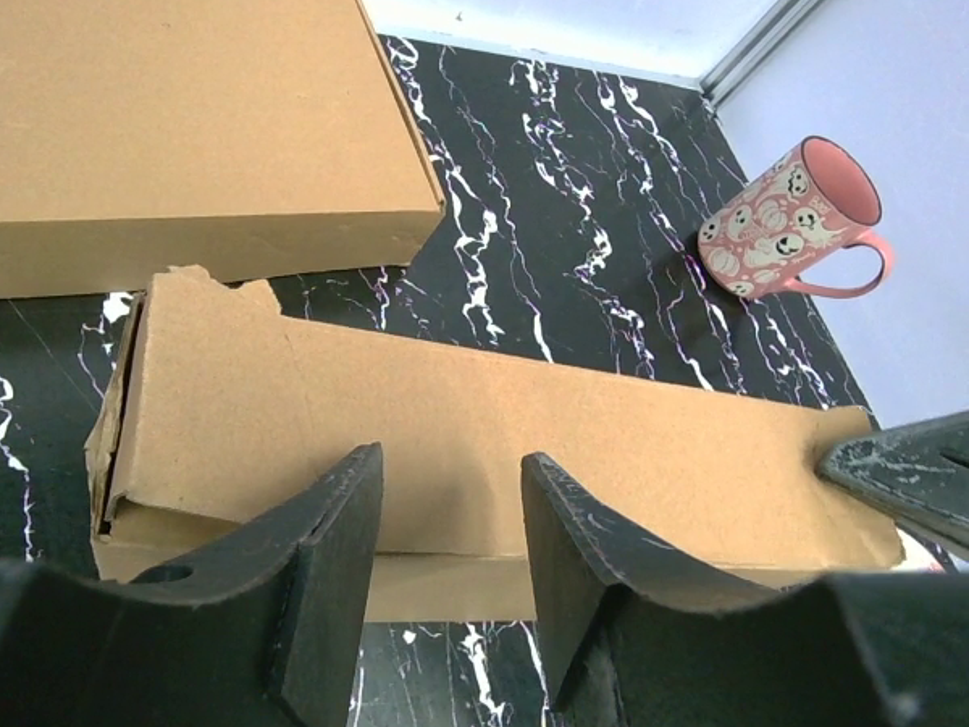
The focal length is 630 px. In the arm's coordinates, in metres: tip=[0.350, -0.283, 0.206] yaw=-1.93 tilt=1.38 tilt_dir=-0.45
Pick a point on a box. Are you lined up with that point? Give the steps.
Box: at (126, 136)
Spot straight below the gripper: (427, 481)
Offset right in the picture ≈ -0.115 m
Offset up in the picture ≈ 0.195 m
Picture right, in the arm's axes = (cos(yaw), sin(yaw)) = (cos(-1.93), sin(-1.93)) = (-0.352, -0.936)
Picture up, in the arm's axes = (-sin(yaw), cos(yaw)) = (0.936, -0.352)
Move = offset right × picture right + offset up × picture up = -0.115 × (-0.352, -0.936) + 0.195 × (0.936, -0.352) = (0.223, 0.039) m
New position = tip + move = (0.350, -0.283) + (0.223, 0.039) = (0.573, -0.244) m
Length of the move = √(0.223² + 0.039²) = 0.226 m
Lined up (within 0.02 m)? 0.226 ≥ 0.02, so no
